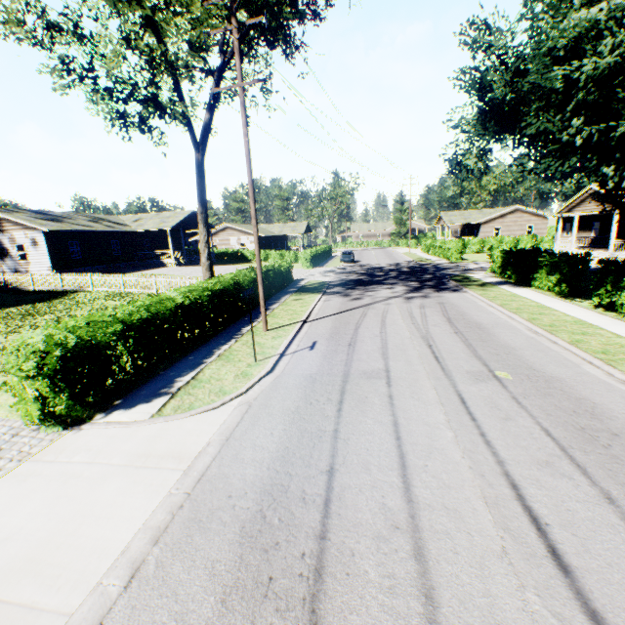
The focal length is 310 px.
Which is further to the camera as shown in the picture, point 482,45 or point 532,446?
point 482,45

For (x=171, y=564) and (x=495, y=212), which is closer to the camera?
(x=171, y=564)

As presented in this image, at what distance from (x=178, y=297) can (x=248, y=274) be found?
21.0ft

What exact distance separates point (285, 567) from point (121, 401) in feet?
19.9

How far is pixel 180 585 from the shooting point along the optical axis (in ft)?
11.6

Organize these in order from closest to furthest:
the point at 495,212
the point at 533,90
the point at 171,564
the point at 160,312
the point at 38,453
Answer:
the point at 171,564 < the point at 38,453 < the point at 160,312 < the point at 533,90 < the point at 495,212

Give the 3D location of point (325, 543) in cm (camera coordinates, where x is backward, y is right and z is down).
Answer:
(-393, 17, 291)

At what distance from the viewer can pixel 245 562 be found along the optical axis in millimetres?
3760

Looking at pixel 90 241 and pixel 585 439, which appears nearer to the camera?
pixel 585 439

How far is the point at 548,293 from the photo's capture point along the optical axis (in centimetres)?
1708

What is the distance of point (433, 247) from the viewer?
44719 mm

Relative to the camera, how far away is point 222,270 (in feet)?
111

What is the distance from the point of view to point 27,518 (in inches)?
179

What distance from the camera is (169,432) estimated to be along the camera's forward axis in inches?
253

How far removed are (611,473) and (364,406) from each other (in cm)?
407

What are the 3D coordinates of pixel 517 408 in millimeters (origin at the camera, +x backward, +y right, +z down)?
(-6570, 4302, 2022)

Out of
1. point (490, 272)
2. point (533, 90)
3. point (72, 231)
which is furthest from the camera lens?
point (72, 231)

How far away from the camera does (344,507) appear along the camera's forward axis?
4.44m

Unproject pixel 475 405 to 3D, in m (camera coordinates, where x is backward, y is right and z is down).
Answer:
(-6.77, 3.52, 2.02)

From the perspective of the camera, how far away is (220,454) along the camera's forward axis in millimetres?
5688

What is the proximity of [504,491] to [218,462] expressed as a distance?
179 inches

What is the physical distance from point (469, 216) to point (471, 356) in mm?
54166

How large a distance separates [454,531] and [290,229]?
2336 inches
